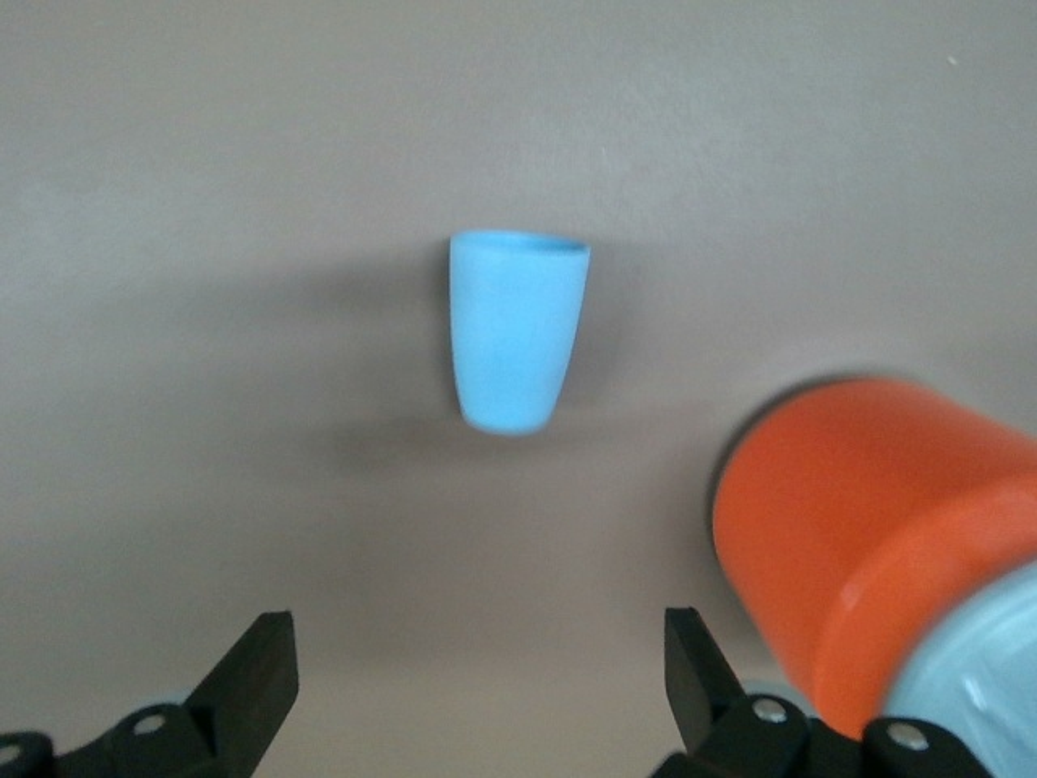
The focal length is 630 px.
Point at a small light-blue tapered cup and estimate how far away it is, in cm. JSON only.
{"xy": [516, 282], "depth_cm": 32.3}
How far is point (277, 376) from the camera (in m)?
0.41
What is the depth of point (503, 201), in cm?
37.6
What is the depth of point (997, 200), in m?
0.37
